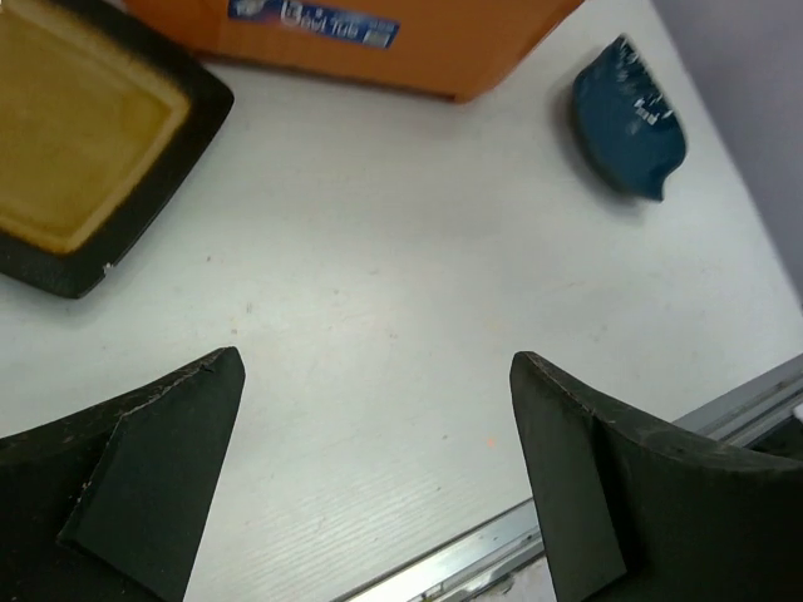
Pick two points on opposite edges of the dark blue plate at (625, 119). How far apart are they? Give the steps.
Real size ≈ 15.1 cm
Edges: (588, 65), (663, 183)
Size in the image = sqrt((663 - 588)^2 + (183 - 65)^2) = 140 px
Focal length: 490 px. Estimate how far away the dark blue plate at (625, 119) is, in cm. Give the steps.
Depth = focal length * real size / size in the image = 490 * 15.1 / 140 = 52.9 cm
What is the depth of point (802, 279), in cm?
64.4
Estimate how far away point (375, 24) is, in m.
0.356
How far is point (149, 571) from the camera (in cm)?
9.5
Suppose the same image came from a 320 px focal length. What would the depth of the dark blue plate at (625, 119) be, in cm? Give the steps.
Depth = focal length * real size / size in the image = 320 * 15.1 / 140 = 34.5 cm
